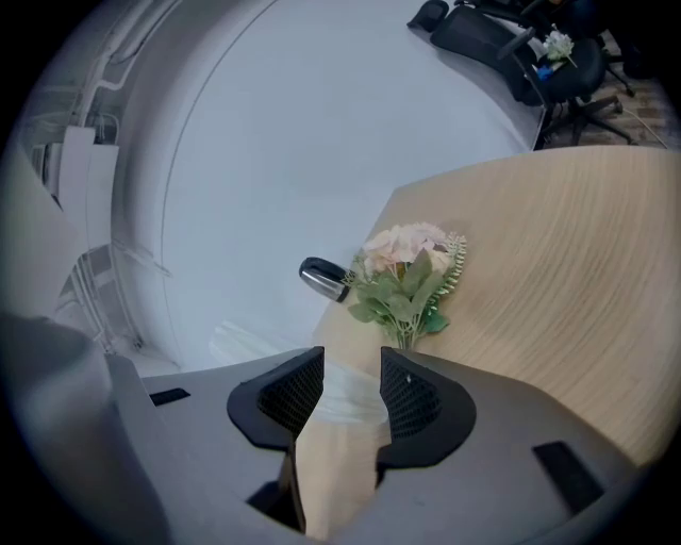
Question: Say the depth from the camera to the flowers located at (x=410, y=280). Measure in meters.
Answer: 0.148m

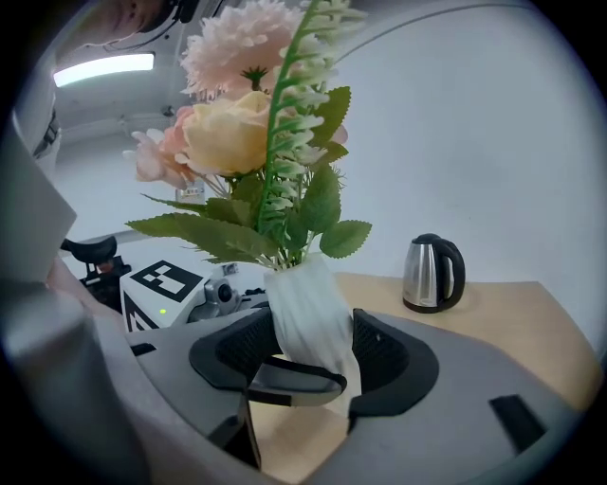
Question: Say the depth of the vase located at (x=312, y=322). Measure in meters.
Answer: 0.087m

